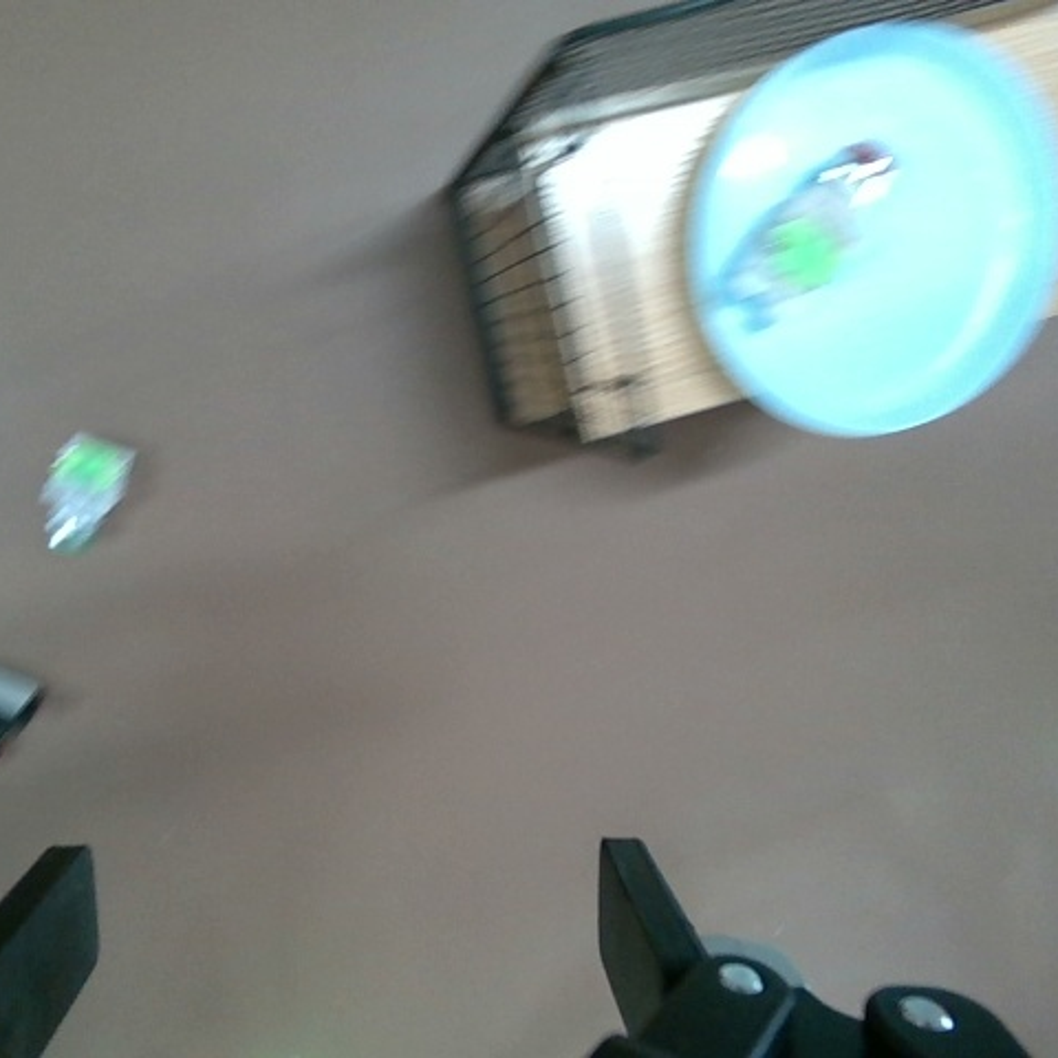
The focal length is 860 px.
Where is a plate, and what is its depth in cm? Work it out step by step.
Position in the image: (900, 325)
Endpoints: (794, 57), (967, 402)
Apparent size = sqrt((967 - 794)^2 + (402 - 57)^2) = 386 px
True size ≈ 18.6 cm
Distance = focal length * true size / apparent size = 860 * 18.6 / 386 = 41.4 cm
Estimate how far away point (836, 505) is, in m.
0.620
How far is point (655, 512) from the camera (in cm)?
60.4
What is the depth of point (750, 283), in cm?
40.4
